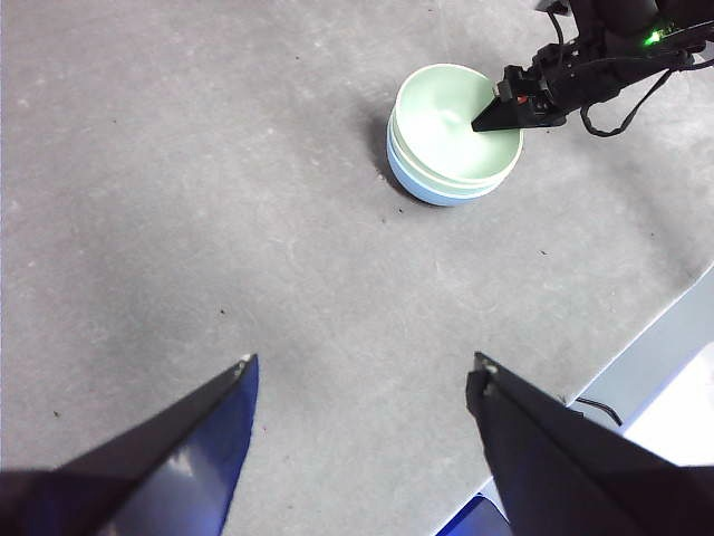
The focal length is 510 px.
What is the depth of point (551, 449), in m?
0.088
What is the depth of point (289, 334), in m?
0.466
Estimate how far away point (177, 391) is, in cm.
42.3
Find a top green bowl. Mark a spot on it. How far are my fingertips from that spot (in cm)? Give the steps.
Where the fingertips would meet: pixel (364, 371), depth ≈ 13.3 cm
Top green bowl: pixel (442, 97), depth ≈ 56.8 cm
Forward = object depth - fingertip depth = 56.8 - 13.3 = 43.5 cm
Right of the fingertips ≈ 8.7 cm
Down from the fingertips ≈ -21.8 cm
Total distance = √(forward² + right² + down²) = √(43.5² + 8.7² + (-21.8)²) = 49.4 cm
